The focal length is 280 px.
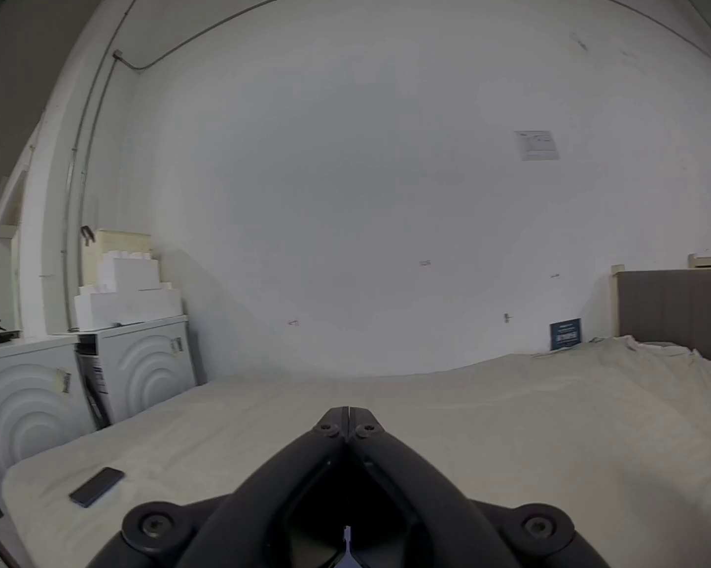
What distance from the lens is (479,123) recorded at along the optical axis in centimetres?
113.2

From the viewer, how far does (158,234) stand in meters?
1.496

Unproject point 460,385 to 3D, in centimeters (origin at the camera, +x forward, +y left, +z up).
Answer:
(89.8, -37.0, -35.7)

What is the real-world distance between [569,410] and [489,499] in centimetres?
37.7

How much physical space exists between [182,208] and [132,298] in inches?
27.14

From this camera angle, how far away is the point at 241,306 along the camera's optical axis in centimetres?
136.9

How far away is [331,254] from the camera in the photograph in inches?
50.19

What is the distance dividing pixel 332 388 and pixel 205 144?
5.142ft

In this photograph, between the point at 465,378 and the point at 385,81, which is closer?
the point at 465,378

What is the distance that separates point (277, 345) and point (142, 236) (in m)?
1.012

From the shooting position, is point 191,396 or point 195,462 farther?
point 191,396

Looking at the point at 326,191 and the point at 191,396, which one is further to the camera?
the point at 326,191

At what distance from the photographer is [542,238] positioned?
3.576 ft

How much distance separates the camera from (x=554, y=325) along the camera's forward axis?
1.077m

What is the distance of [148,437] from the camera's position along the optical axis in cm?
60.8

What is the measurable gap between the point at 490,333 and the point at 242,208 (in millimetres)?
1361

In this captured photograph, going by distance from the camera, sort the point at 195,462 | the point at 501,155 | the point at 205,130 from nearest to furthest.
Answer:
1. the point at 195,462
2. the point at 501,155
3. the point at 205,130

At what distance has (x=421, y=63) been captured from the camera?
117.4 centimetres

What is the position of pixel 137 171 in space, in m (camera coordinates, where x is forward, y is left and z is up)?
(1.553, 1.617, 0.849)

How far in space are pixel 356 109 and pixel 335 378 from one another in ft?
4.379

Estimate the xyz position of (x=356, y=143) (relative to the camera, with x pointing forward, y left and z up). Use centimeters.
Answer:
(124.6, -0.6, 68.1)

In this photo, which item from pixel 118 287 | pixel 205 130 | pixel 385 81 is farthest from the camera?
pixel 205 130

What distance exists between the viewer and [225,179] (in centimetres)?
138.7
